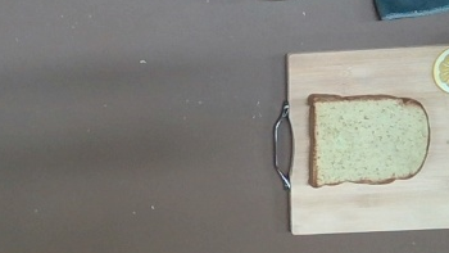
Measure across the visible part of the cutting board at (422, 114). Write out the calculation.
Actual size ≈ 23.8 cm
Endpoints: (420, 46), (427, 228)
Size in pixels = √((427 - 420)² + (228 - 46)²) = 182 px
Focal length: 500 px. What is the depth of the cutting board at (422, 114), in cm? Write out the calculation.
Depth = focal length × actual size / size in pixels = 500 × 23.8 / 182 = 65.4 cm
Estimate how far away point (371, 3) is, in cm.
60.0
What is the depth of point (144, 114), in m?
0.63
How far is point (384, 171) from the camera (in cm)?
62.8
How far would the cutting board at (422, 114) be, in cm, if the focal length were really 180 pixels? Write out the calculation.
Depth = focal length × actual size / size in pixels = 180 × 23.8 / 182 = 23.5 cm
